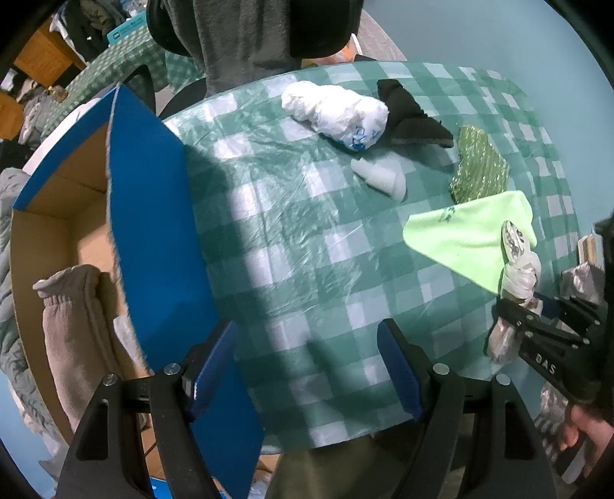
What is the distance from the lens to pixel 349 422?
0.186 m

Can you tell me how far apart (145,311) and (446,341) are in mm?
238

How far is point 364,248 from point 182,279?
0.143 meters

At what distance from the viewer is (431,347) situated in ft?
0.615

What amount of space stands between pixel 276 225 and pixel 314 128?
0.095 m

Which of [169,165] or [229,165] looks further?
[229,165]

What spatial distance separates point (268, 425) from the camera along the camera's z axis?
18.8 centimetres

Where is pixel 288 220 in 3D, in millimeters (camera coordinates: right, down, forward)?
(-15, -33, 195)

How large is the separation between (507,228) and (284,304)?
22.9cm

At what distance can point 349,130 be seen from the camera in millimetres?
166

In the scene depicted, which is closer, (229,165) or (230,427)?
(230,427)

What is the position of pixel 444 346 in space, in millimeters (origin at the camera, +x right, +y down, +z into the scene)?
(133, 84, 187)

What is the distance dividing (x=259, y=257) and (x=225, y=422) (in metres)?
0.133

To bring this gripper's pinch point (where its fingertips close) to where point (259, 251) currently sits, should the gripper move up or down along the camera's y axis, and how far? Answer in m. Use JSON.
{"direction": "up", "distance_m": 0.041}

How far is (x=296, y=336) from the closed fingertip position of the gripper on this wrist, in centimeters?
6.8

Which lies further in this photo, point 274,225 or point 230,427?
point 274,225

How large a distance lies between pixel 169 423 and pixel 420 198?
0.230 m

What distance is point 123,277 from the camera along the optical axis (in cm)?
8.4

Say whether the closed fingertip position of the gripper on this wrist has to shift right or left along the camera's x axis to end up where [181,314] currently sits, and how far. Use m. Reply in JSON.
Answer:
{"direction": "left", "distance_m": 0.078}

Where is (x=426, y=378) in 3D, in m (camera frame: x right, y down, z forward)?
(0.042, 0.042, 0.067)

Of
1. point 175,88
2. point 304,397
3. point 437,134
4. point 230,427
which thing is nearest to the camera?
point 230,427

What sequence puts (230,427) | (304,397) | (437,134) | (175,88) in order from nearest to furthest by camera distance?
1. (230,427)
2. (437,134)
3. (304,397)
4. (175,88)

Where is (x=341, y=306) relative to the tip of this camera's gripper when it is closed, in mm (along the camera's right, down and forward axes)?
(30, 5, 61)

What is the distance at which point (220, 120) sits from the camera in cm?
19.9

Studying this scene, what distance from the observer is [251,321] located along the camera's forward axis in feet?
0.632

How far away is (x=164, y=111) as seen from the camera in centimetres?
43.9

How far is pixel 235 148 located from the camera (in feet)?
0.649
